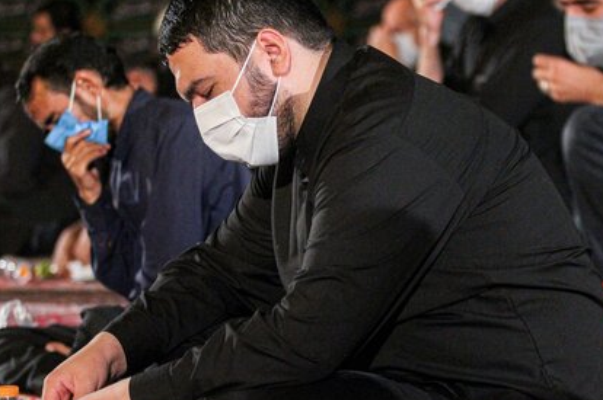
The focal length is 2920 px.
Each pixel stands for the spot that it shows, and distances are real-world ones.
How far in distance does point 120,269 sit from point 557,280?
2929 millimetres

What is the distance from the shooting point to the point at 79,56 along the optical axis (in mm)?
6514

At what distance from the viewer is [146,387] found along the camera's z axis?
370 centimetres

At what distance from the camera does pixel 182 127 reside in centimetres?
621

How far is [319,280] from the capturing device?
11.9 feet

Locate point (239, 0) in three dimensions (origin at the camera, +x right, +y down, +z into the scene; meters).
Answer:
(-0.08, -0.27, 3.88)

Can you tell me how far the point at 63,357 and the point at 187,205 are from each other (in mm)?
409

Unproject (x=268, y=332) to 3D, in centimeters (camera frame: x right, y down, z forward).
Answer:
(-4, 17, 367)

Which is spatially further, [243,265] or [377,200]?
[243,265]

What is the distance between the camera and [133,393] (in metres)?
3.71

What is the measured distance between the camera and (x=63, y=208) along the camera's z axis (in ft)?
41.8

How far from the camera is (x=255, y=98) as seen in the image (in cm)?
396

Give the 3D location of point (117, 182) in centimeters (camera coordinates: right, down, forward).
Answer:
(-41, -4, 644)

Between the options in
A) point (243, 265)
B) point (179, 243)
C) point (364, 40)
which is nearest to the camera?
point (243, 265)

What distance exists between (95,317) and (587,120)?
1748mm

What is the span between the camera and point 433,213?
3668mm

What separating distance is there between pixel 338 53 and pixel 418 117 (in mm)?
247

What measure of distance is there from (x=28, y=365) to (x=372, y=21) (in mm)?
11834

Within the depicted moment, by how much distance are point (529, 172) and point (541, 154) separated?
414cm

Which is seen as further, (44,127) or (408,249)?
(44,127)

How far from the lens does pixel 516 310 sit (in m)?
3.80

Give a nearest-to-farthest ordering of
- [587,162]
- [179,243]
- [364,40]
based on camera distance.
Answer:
[179,243], [587,162], [364,40]

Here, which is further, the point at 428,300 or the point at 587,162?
the point at 587,162
